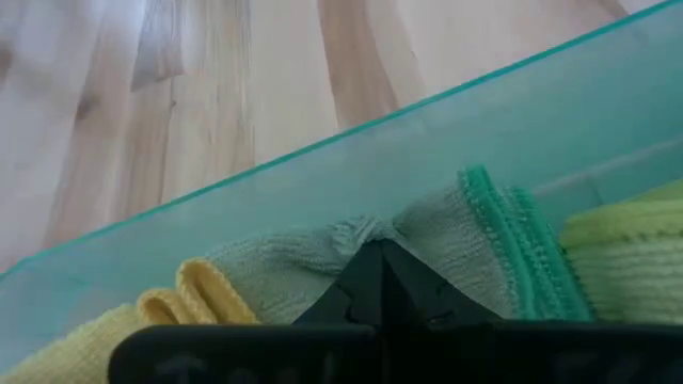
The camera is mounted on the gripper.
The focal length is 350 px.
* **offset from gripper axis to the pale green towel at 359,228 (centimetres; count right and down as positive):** (-0.5, -0.6)
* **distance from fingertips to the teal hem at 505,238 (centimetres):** 3.9
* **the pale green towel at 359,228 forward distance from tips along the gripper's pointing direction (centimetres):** 0.6
